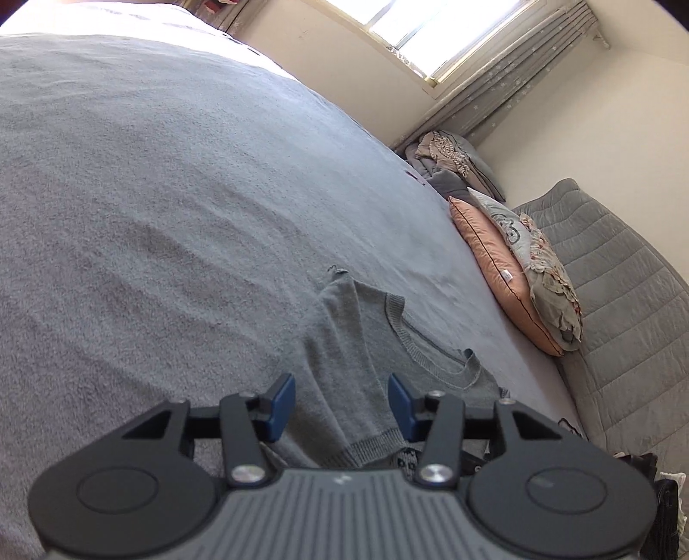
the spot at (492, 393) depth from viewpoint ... 46.0 cm.
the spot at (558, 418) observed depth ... 68.1 cm.
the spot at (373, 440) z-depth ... 24.4 cm.
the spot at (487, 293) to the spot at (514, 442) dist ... 87.9 cm.
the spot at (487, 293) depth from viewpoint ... 85.9 cm.
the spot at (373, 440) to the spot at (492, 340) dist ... 49.3 cm.
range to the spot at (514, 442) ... 6.6 cm.
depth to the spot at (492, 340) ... 63.6 cm.
